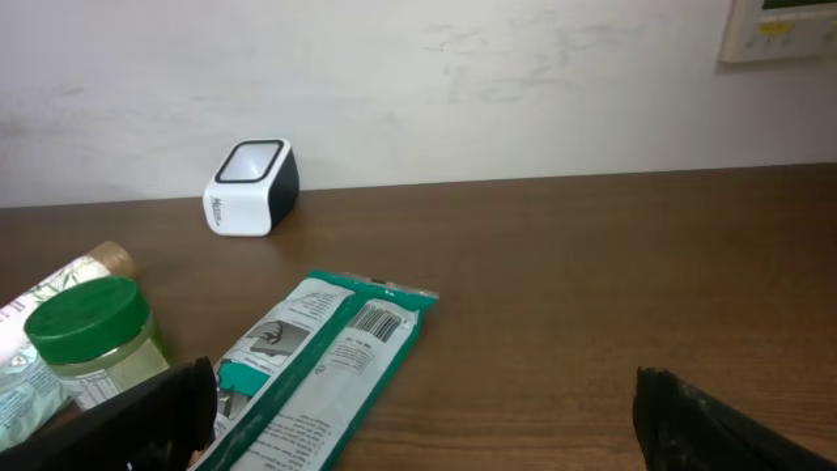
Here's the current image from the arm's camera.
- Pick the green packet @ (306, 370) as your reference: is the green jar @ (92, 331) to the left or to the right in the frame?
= left
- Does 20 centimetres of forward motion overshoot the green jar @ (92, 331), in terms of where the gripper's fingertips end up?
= Yep.
